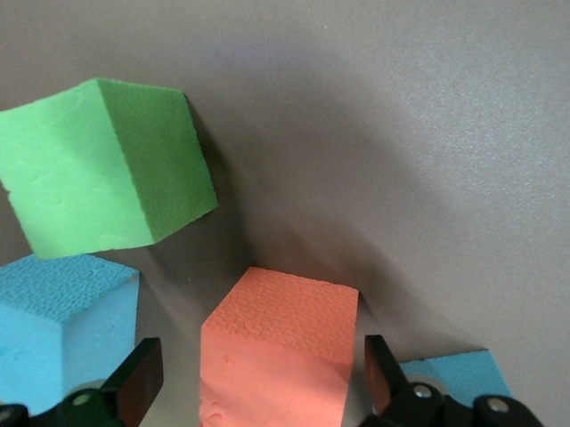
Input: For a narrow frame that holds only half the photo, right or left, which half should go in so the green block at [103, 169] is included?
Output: left
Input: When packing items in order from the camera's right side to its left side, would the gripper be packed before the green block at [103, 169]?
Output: yes
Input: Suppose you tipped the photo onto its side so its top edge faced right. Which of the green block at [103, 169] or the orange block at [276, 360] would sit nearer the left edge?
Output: the orange block
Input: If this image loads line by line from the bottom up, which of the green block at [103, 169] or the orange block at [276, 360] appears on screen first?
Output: the orange block
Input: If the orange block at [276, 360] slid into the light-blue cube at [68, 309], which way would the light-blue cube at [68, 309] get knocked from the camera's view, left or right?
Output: left
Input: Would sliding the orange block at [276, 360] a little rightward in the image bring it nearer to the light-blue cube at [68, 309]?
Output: no
